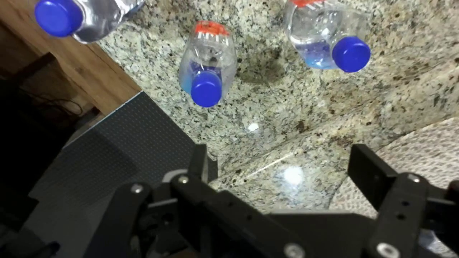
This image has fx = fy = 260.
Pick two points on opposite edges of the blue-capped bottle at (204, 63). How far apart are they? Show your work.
True size ≈ 6.8 cm
Opposite edges: (183, 56), (235, 73)
Size in the image = √((235 − 183)² + (73 − 56)²) = 55 px
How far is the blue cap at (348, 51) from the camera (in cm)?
25.3
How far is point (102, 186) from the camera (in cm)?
177.8
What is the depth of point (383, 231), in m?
0.076
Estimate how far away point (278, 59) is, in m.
0.429
